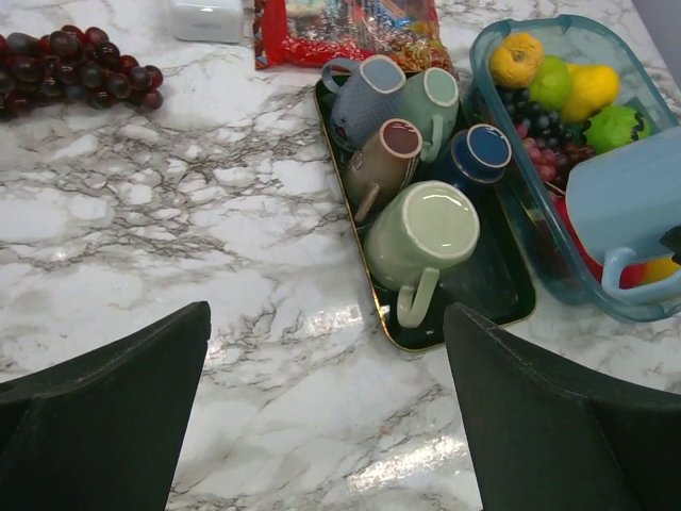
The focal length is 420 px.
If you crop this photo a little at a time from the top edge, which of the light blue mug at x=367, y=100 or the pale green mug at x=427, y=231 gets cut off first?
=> the light blue mug
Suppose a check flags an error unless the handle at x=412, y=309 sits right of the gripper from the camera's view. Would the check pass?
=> yes
